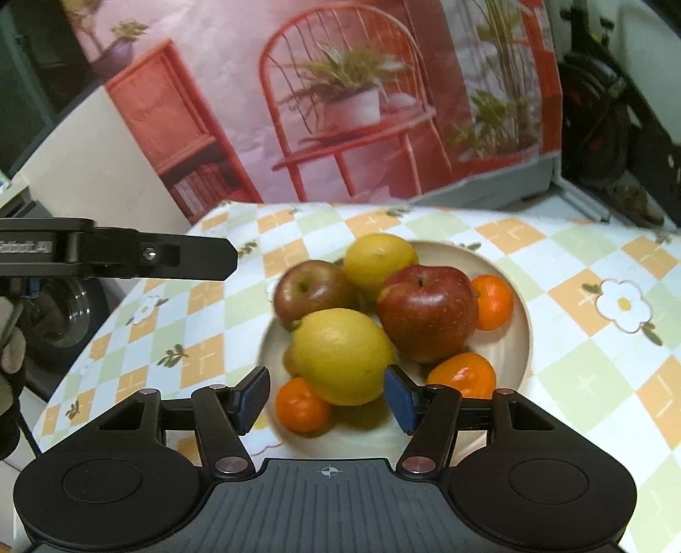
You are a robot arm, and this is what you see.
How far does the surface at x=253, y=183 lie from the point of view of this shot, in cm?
76.8 cm from the camera.
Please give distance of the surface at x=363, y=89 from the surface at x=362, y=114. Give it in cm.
It's about 6.9 cm.
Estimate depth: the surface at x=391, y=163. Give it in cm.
79.5 cm or so.
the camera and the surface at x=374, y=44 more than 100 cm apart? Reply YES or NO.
NO
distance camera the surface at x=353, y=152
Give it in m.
0.762 m.
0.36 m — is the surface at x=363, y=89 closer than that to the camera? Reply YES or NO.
NO
